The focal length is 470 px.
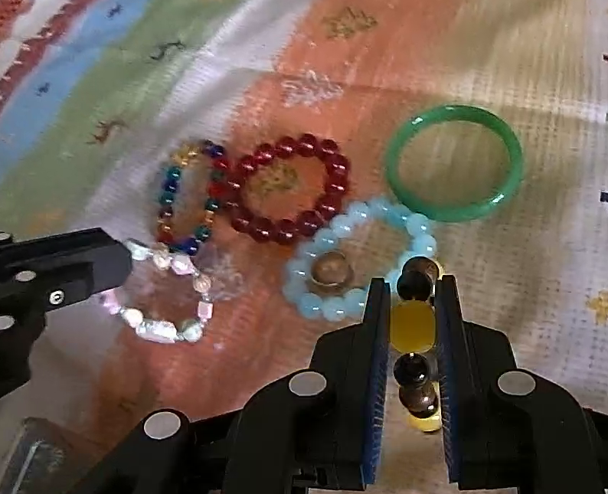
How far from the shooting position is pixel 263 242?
0.245 meters

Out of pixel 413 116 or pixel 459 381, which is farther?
pixel 413 116

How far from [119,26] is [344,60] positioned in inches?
9.80

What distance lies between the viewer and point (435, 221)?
8.81 inches

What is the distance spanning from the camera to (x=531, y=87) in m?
0.240

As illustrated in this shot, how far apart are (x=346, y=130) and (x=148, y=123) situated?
0.142m

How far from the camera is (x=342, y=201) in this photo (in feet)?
0.804

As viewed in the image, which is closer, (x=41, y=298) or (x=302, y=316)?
(x=41, y=298)

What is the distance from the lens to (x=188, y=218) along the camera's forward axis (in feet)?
0.862

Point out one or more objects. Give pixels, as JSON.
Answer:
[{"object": "yellow-and-black bead bracelet", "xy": [414, 325]}]

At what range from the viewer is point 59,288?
145mm

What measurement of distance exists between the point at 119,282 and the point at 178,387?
0.230 ft

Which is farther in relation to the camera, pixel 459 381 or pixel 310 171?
pixel 310 171

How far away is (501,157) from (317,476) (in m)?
0.206

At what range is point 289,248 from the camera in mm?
239

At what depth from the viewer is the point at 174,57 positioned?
339mm

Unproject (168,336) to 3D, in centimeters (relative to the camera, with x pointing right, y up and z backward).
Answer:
(-7.0, -4.5, -22.8)

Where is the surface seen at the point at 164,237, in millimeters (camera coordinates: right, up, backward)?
(-80, 4, -260)
